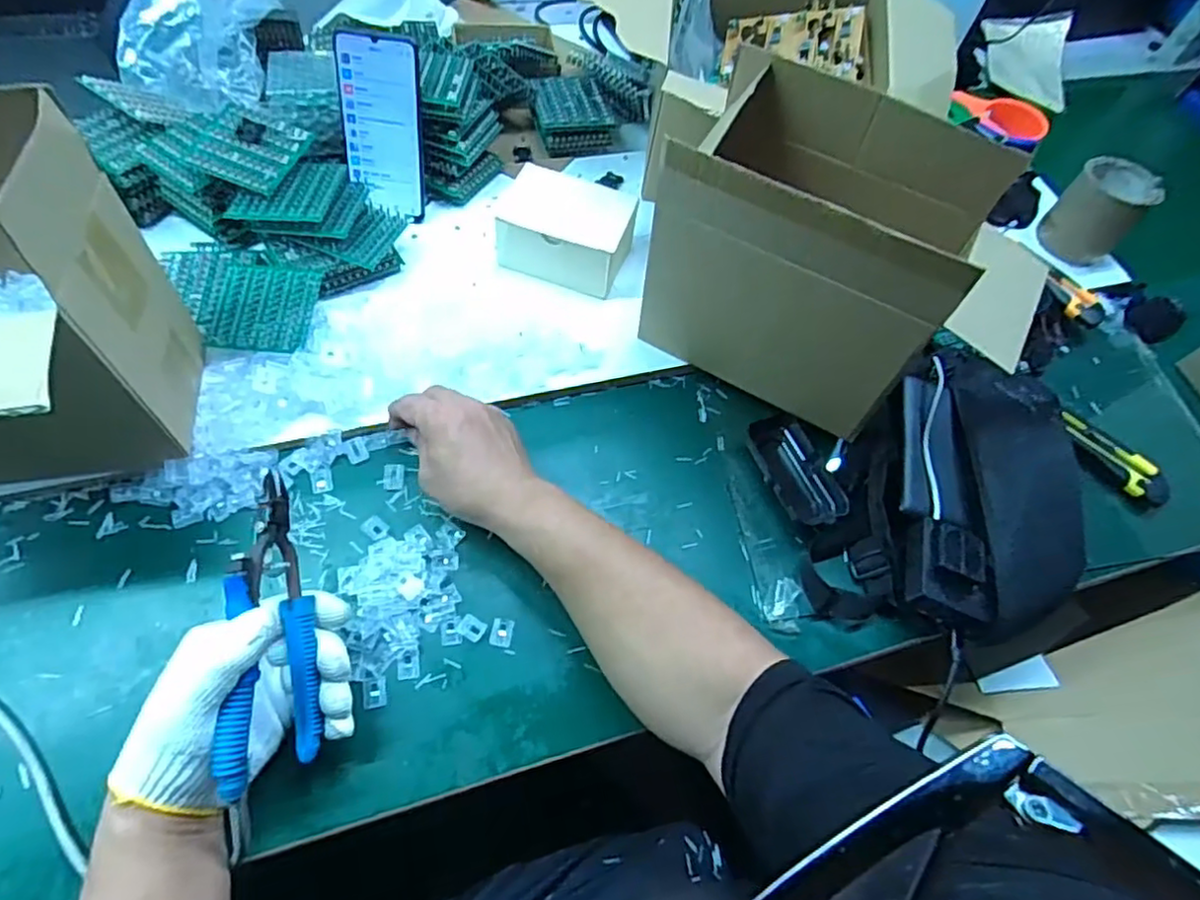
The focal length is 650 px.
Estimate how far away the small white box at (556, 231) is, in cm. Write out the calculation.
Edges: (493, 204), (630, 250)
Actual span across the view ≈ 14.6 cm
Apparent span = √((630 − 493)² + (250 − 204)²) = 145 px
Distance from the camera = focal length × actual span ÷ apparent span = 650 × 14.6 ÷ 145 = 65.4 cm
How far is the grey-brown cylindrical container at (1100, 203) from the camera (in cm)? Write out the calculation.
Edges: (1051, 255), (1141, 165)
Actual span across the view ≈ 14.4 cm
Apparent span = √((1141 − 1051)² + (255 − 165)²) = 127 px
Distance from the camera = focal length × actual span ÷ apparent span = 650 × 14.4 ÷ 127 = 73.7 cm
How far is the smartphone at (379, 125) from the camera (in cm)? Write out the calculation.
Edges: (374, 33), (384, 207)
Actual span across the view ≈ 17.1 cm
Apparent span = √((384 − 374)² + (207 − 33)²) = 174 px
Distance from the camera = focal length × actual span ÷ apparent span = 650 × 17.1 ÷ 174 = 63.9 cm
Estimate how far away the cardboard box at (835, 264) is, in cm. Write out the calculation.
Edges: (665, 144), (978, 282)
Actual span across the view ≈ 28.9 cm
Apparent span = √((978 − 665)² + (282 − 144)²) = 342 px
Distance from the camera = focal length × actual span ÷ apparent span = 650 × 28.9 ÷ 342 = 54.9 cm
